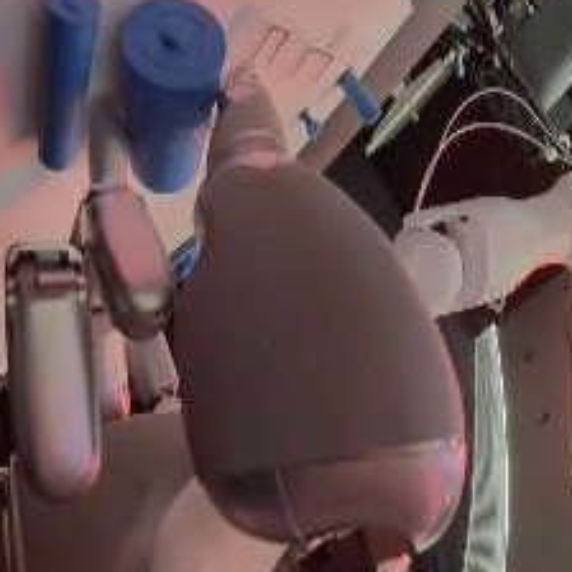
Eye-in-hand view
Prompt: distance camera the spot at pixel 75,113
a. 14.5 cm
b. 8.3 cm
Response: b.

Prompt: depth of the spot at pixel 128,11
a. 5.1 cm
b. 8.2 cm
Response: b.

Prompt: How much distance separates the camera from the spot at pixel 75,72?
a. 7.1 cm
b. 4.4 cm
c. 2.7 cm
d. 11.4 cm
Response: a.

Prompt: How far is it from the spot at pixel 180,213 over to the spot at pixel 343,72?
a. 8.5 cm
b. 16.8 cm
Response: b.

Prompt: At what distance from the camera does the spot at pixel 208,6 appear?
a. 10.7 cm
b. 16.5 cm
Response: a.

